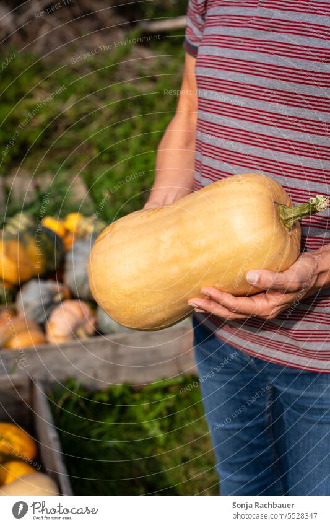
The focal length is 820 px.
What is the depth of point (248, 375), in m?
1.472
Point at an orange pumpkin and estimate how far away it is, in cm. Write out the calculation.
Pixel: (70, 322)
Edge pixels: (46, 334), (92, 311)
Span in the image = √((92 − 46)² + (334 − 311)²) = 51 px
Physical span ≈ 13.0 cm
Distance from the camera = focal length × physical span / span in the image = 820 × 13.0 / 51 = 209.0 cm
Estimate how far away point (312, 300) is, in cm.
138.0
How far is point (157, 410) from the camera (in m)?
2.079
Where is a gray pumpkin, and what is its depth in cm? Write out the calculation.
Pixel: (78, 268)
Edge pixels: (77, 297), (80, 239)
Span in the image = √((80 − 77)² + (297 − 239)²) = 58 px
Physical span ≈ 15.5 cm
Distance from the camera = focal length × physical span / span in the image = 820 × 15.5 / 58 = 219.1 cm
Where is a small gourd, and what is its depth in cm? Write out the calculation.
Pixel: (40, 298)
Edge pixels: (17, 310), (65, 285)
Span in the image = √((65 − 17)² + (310 − 285)²) = 54 px
Physical span ≈ 14.0 cm
Distance from the camera = focal length × physical span / span in the image = 820 × 14.0 / 54 = 212.6 cm
